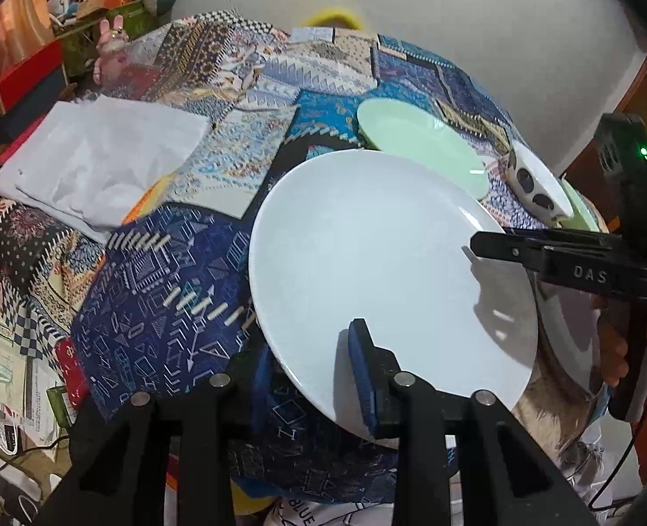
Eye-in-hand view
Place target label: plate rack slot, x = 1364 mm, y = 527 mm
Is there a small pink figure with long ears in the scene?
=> Yes, a small pink figure with long ears is there.
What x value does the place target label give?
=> 1364 mm
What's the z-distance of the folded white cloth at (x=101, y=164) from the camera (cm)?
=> 31.6 cm
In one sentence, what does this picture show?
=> A black robot gripper reaches over a cluttered surface covered in patterned cloth and holding several dishes.
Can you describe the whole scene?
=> A surface draped in patchwork-style patterned fabric holds a big round white plate, a pale green plate and a white dish with dark spots. A folded white cloth lies on the left, near a small pink rabbit-like figure. Black gripper parts reach in from the bottom, and another black device marked OAS comes in from the right, with a hand near it.
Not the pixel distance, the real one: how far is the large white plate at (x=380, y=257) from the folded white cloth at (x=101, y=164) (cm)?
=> 45.9 cm
